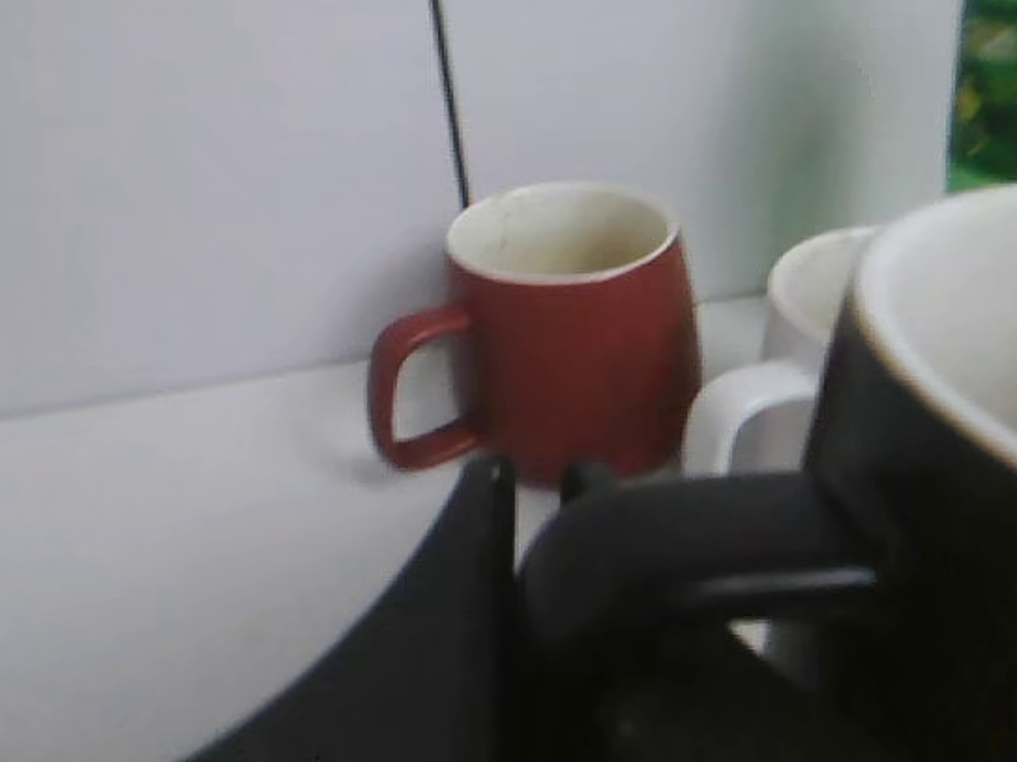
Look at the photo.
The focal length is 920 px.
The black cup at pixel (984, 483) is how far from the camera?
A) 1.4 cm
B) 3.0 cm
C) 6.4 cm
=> C
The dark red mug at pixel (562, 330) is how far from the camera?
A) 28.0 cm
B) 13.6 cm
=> A
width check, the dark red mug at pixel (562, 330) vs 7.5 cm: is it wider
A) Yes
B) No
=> A
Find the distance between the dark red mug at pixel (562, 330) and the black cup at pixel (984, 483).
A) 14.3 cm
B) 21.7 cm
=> B
